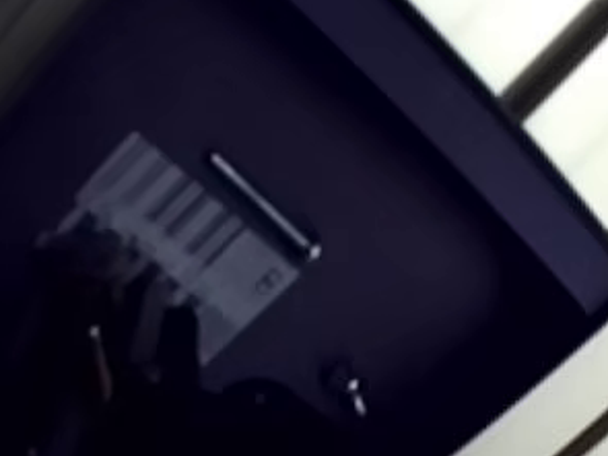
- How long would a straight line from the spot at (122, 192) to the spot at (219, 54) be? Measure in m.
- approx. 0.037 m
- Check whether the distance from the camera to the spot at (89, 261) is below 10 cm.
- no
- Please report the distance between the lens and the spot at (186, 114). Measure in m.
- approx. 0.161 m
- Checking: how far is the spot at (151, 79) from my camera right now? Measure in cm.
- approx. 15.7 cm
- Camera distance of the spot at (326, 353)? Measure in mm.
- approx. 190 mm
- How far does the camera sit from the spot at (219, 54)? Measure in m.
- approx. 0.157 m
